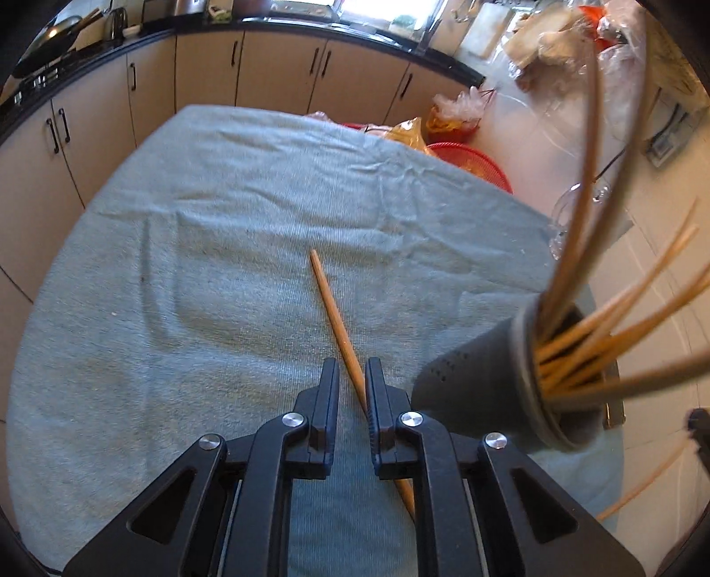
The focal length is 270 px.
Between pixel (154, 134) and pixel (377, 461), the object deeper in the scene is pixel (154, 134).
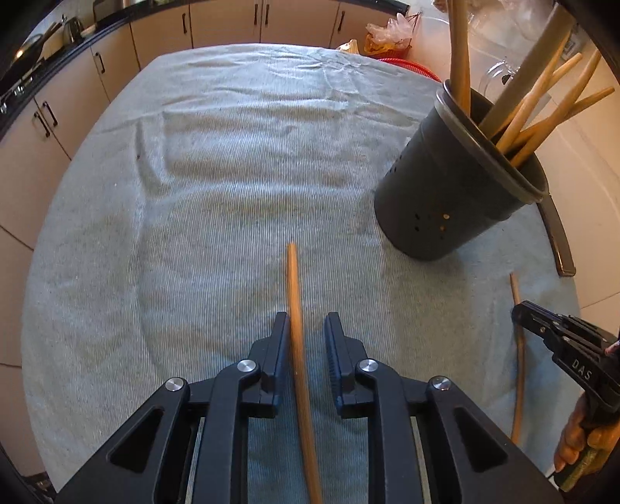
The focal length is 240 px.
Between pixel (319, 176) and pixel (232, 390), the object deeper in the scene is pixel (319, 176).
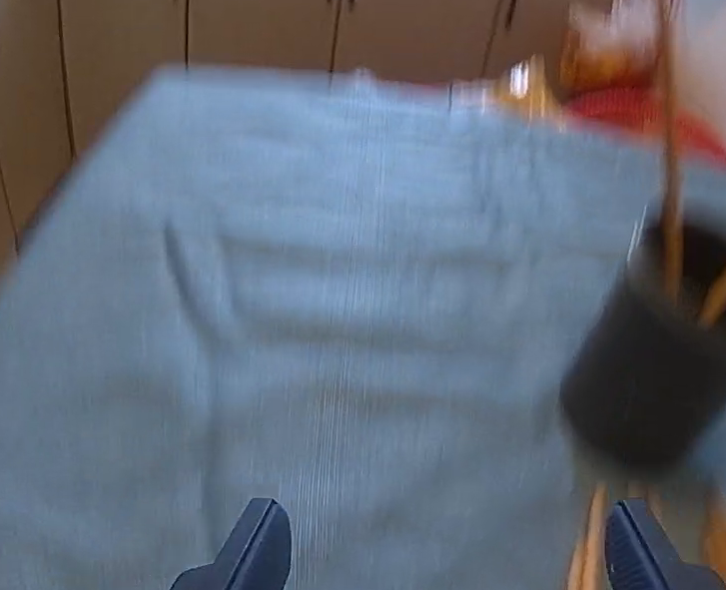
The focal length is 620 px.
Between pixel (203, 499) and pixel (494, 300), the object deeper in the scene is pixel (494, 300).
